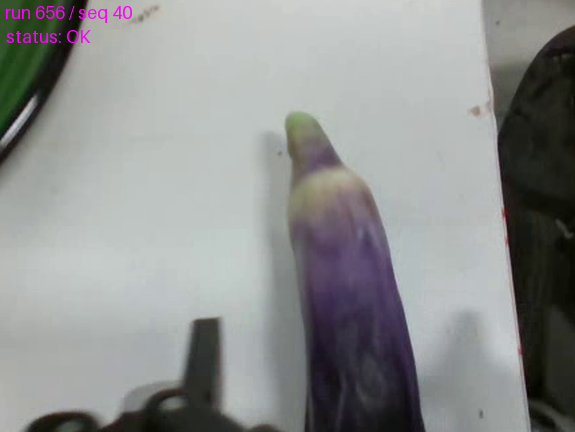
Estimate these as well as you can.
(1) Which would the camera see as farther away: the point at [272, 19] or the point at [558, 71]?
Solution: the point at [558, 71]
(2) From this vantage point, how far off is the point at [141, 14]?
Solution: ~23.5 cm
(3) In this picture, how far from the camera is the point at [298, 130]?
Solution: ~21.8 cm
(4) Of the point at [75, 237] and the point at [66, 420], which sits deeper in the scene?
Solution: the point at [75, 237]
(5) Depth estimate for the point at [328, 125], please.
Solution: ~23.0 cm
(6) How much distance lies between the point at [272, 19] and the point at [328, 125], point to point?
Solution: ~3.6 cm
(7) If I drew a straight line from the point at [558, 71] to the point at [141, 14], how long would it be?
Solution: ~53.7 cm
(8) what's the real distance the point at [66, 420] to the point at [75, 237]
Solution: ~9.4 cm
